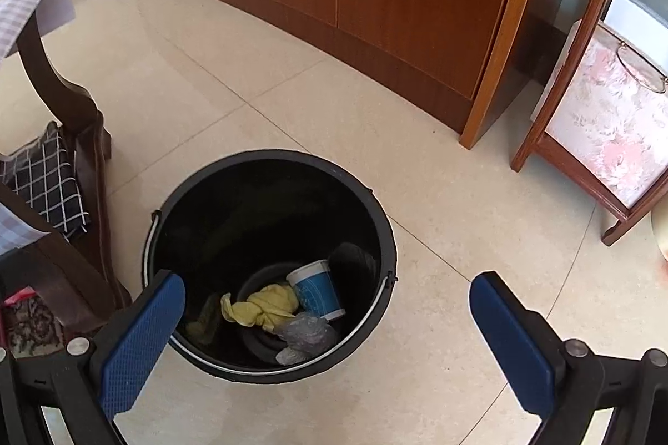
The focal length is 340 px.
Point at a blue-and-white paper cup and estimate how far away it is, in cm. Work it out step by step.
Position in the image: (317, 292)
Opposite edges: (298, 299), (334, 287)
Size in pixels = √((334 − 298)² + (299 − 287)²) = 38 px
True size ≈ 5.3 cm
Depth = focal length × true size ÷ size in pixels = 340 × 5.3 ÷ 38 = 47.4 cm
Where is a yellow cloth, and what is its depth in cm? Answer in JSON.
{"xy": [262, 306], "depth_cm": 44.9}
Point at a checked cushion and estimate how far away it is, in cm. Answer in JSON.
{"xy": [45, 181], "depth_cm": 49.7}
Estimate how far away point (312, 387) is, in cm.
42.7
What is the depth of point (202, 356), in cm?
24.0
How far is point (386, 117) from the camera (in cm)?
75.0
